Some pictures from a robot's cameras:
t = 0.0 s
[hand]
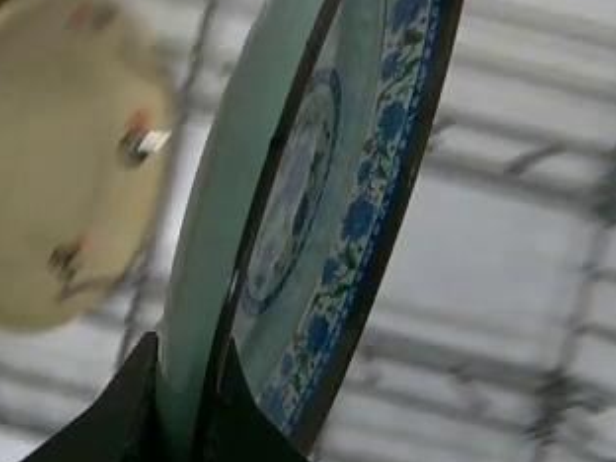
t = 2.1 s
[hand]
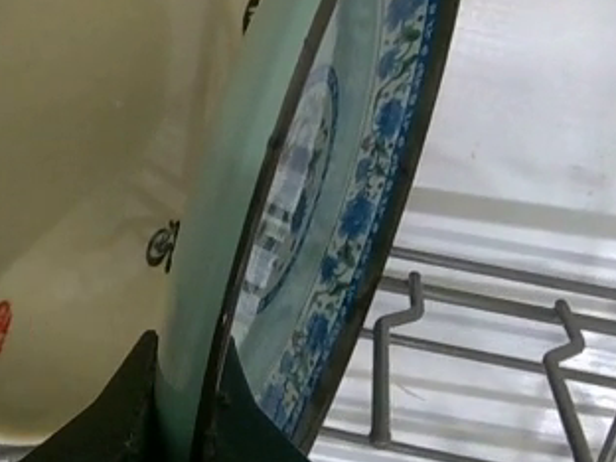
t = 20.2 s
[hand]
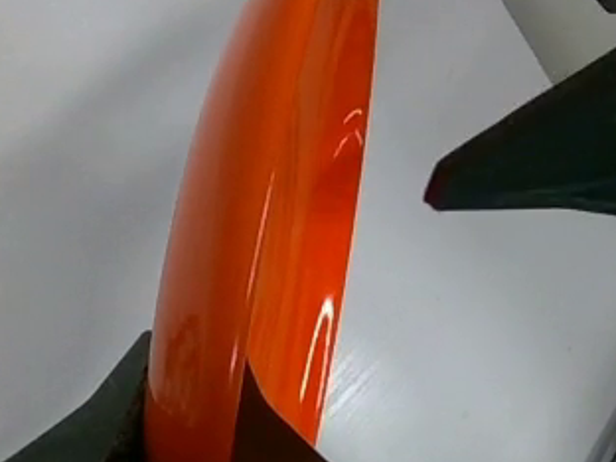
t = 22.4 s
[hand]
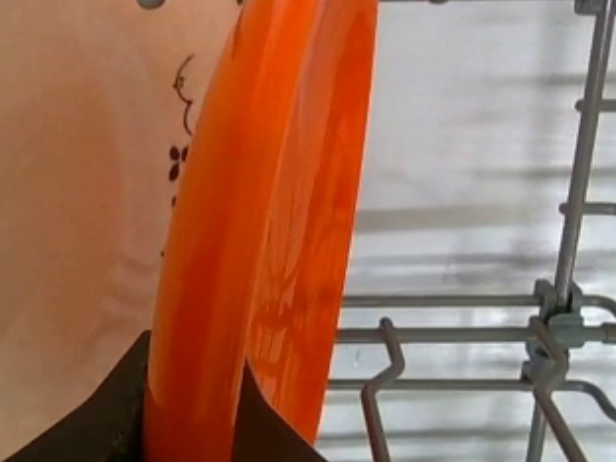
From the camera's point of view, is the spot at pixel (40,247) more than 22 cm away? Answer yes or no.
No.
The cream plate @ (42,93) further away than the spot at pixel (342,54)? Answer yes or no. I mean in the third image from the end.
No.
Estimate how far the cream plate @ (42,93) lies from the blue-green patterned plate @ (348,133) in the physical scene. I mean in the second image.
My estimate is 7.6 cm.
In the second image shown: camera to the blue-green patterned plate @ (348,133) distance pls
Its depth is about 19.4 cm.
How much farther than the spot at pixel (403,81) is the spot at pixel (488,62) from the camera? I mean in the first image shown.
Close to 21.6 cm.
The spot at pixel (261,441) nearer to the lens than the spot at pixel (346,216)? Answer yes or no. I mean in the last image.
Yes.
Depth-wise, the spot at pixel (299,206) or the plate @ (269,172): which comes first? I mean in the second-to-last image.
The plate @ (269,172) sits closer.
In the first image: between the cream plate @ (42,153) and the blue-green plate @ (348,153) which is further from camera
The cream plate is further.
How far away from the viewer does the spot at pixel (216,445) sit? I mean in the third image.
8.6 cm or so.
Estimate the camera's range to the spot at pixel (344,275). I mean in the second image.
21.3 cm or so.
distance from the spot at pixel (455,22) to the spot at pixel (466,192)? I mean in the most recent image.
Around 5.3 cm.
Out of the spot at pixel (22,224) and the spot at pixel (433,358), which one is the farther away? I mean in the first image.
Probably the spot at pixel (433,358).
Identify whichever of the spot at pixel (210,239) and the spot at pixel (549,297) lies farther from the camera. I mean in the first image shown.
The spot at pixel (549,297), by depth.
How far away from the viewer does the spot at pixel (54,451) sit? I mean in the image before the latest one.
The depth is 8.6 cm.
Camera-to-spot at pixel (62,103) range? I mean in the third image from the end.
About 15.8 cm from the camera.
